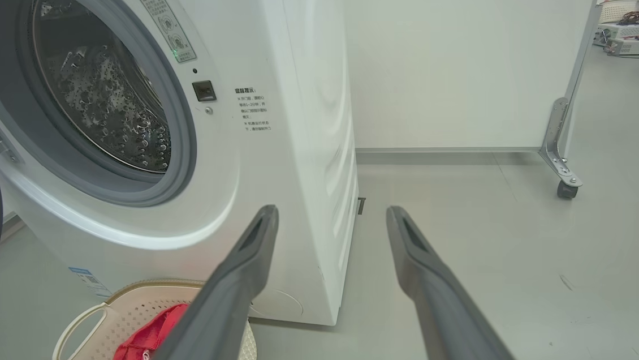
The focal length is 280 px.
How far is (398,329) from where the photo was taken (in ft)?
1.62

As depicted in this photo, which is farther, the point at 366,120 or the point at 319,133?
the point at 366,120

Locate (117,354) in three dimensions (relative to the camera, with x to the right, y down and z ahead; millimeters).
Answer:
(-363, 309, 447)

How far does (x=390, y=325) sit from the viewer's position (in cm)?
50.4

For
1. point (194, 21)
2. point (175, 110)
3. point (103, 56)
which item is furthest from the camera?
point (103, 56)

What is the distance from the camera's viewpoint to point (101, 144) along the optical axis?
517 mm

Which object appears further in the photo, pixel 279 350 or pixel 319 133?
pixel 279 350

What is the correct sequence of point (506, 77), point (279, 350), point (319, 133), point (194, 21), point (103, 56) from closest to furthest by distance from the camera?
point (194, 21) → point (319, 133) → point (279, 350) → point (103, 56) → point (506, 77)

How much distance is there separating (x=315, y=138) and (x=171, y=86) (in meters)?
0.17

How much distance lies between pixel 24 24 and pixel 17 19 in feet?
0.05

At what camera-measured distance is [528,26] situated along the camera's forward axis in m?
0.69

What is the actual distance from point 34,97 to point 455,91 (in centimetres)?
91.1

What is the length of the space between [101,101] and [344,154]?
20.38 inches

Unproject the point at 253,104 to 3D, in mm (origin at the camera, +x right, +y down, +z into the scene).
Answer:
(-67, -75, 282)

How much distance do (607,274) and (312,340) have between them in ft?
2.02

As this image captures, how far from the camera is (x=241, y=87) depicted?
0.28 meters

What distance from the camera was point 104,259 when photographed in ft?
1.63

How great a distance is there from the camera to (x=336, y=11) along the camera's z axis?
0.52 meters

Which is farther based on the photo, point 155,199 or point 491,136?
point 491,136

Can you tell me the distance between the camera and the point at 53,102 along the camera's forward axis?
446 mm

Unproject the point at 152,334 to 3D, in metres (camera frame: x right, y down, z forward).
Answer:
(-0.298, 0.273, 0.453)

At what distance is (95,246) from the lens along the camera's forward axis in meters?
0.48

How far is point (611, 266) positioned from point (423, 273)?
74.9 cm
